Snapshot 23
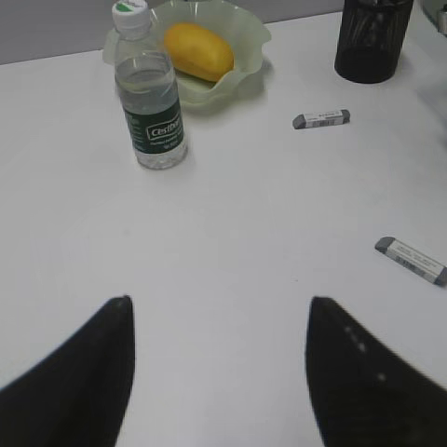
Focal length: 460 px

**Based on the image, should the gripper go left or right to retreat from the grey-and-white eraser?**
left

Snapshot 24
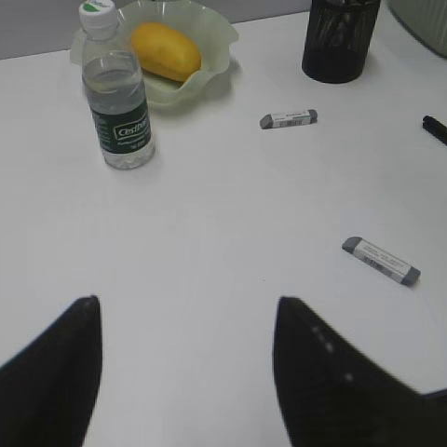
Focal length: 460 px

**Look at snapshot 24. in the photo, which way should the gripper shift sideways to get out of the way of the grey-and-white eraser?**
left

